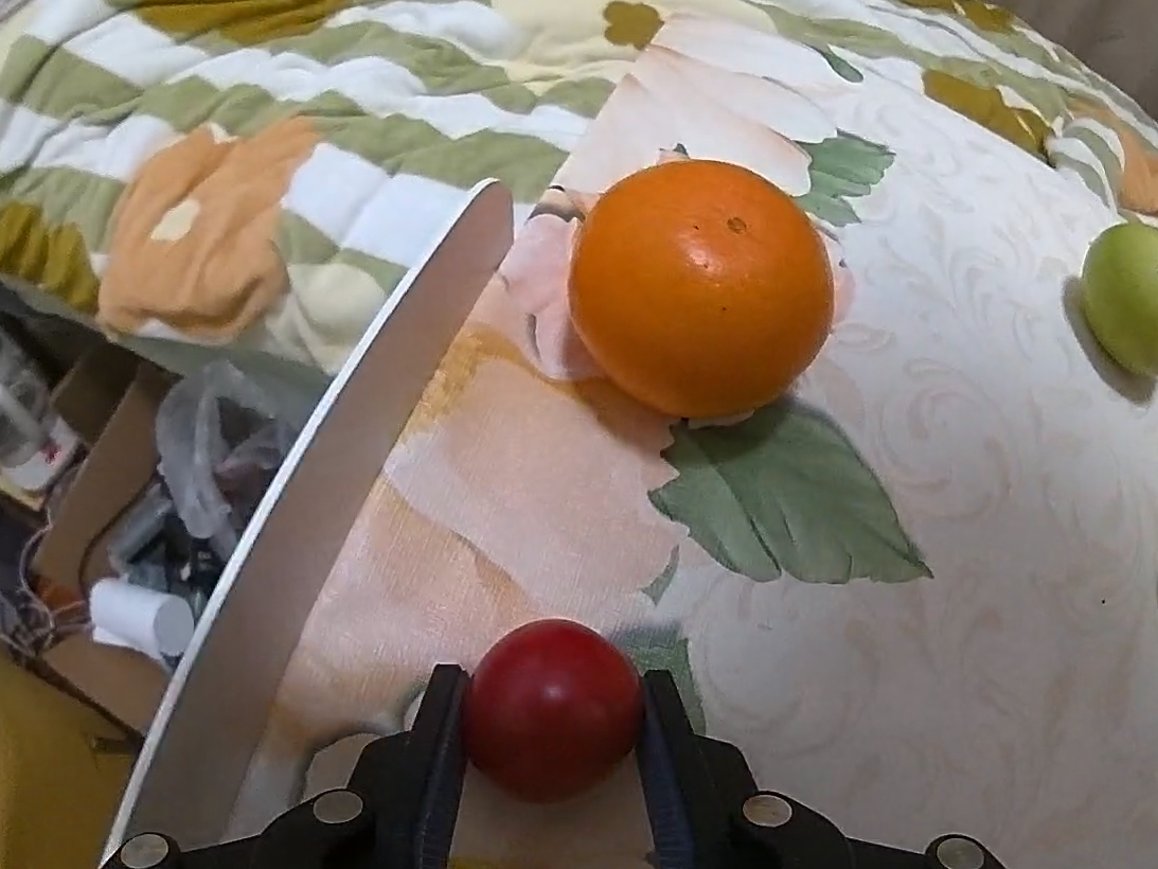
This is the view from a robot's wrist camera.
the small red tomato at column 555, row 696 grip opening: 31mm
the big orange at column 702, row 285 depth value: 113mm
